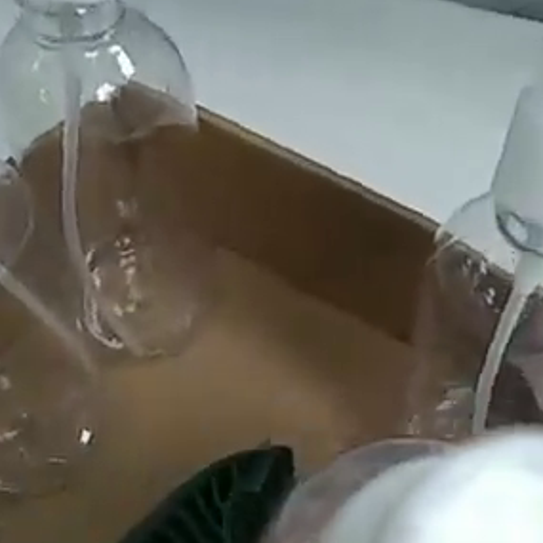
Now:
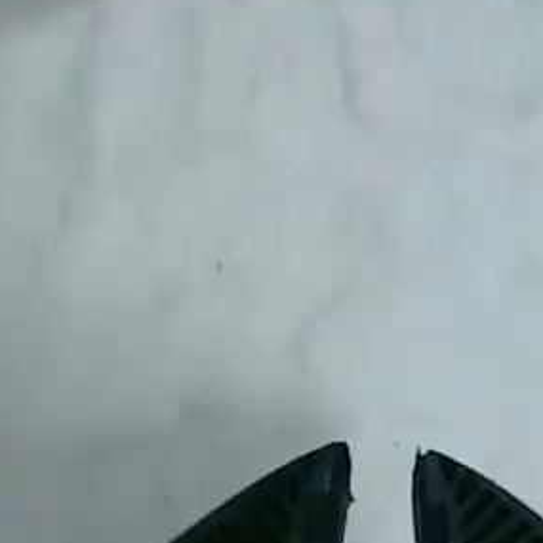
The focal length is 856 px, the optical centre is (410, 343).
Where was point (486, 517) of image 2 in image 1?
on the gripper
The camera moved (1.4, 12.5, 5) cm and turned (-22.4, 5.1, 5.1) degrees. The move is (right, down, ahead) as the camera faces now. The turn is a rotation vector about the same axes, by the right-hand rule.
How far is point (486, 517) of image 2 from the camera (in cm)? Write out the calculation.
Match in image 1: it moves with the camera, so can't triangulate
Depth ≈ 11.7 cm
